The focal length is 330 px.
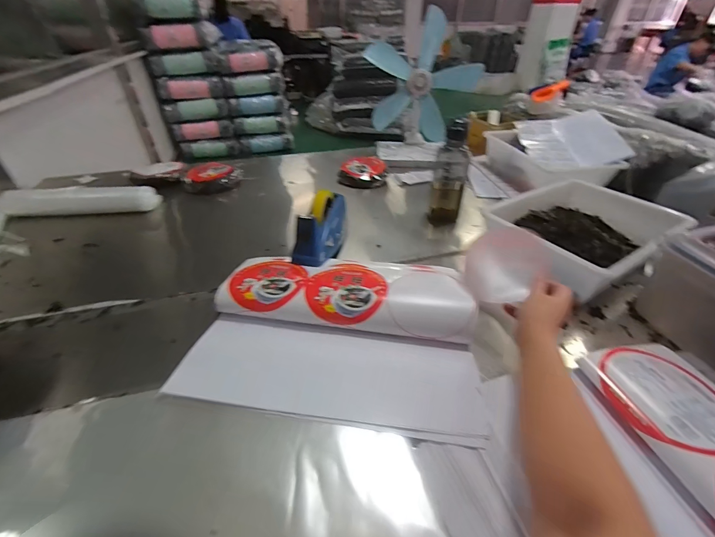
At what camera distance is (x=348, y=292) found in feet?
1.913

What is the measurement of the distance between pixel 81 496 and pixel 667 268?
1.048 meters

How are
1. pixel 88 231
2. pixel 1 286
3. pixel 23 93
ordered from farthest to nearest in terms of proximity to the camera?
pixel 23 93 > pixel 88 231 > pixel 1 286

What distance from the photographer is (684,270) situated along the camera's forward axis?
2.076ft

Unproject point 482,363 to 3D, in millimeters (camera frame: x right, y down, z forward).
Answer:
(210, 160, 554)

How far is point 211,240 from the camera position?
110.9cm

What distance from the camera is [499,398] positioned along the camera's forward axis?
461mm

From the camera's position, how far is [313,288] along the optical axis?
1.956ft

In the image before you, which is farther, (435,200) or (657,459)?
(435,200)

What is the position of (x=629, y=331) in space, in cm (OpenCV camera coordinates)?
(49.5, 11.5, 60.2)

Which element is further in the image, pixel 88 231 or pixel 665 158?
pixel 665 158

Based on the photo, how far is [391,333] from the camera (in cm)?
55.7

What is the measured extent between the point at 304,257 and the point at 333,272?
0.223 ft

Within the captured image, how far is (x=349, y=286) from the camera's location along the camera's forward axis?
1.956ft

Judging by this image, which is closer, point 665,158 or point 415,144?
point 665,158

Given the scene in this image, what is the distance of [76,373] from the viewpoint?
1.900 feet

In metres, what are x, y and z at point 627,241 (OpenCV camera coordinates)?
(0.653, -0.066, 0.802)

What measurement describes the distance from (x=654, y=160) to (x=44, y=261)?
160.8cm

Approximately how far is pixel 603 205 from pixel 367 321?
0.711 metres

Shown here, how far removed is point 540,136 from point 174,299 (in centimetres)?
126.4

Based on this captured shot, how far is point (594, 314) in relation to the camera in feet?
2.066

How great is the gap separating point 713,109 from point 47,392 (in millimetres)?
2053

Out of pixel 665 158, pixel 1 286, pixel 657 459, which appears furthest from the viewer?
pixel 665 158
